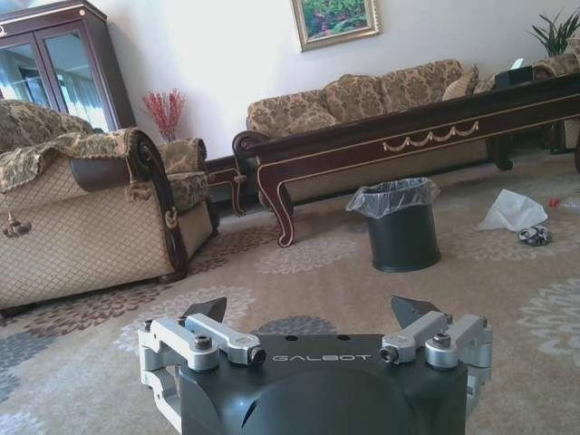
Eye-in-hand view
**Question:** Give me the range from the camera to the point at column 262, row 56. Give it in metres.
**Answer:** around 3.535 metres

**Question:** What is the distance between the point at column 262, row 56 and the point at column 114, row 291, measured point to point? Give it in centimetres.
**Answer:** around 278.7 centimetres

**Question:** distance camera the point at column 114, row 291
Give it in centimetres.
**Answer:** around 162.4 centimetres

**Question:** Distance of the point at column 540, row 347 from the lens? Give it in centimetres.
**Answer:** around 65.1 centimetres

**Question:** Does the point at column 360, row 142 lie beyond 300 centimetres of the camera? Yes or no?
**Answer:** no

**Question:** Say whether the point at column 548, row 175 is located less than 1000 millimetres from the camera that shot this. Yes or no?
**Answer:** no

